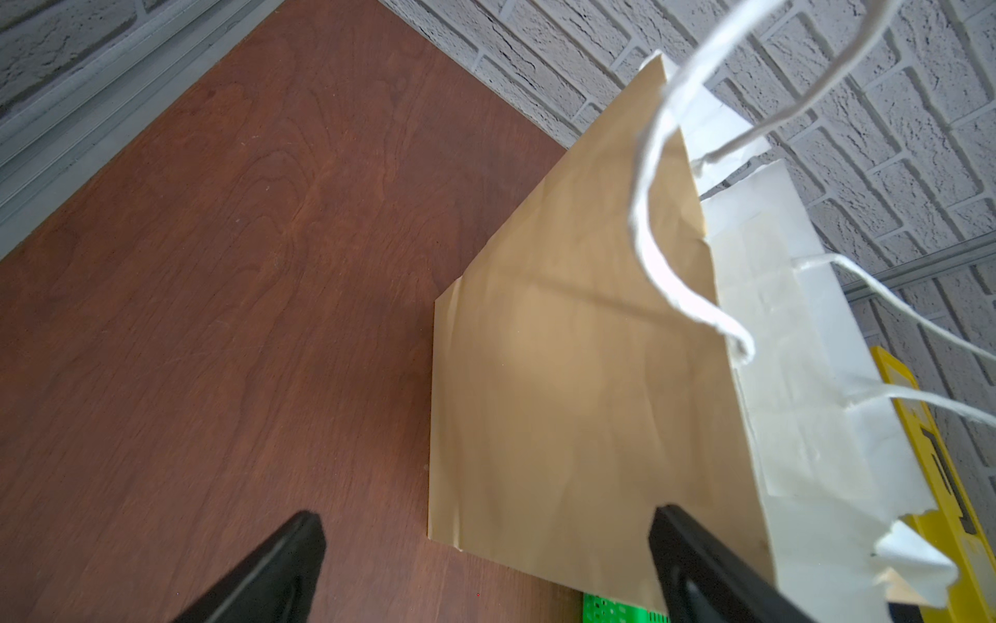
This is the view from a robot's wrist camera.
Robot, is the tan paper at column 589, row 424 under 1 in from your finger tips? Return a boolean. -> false
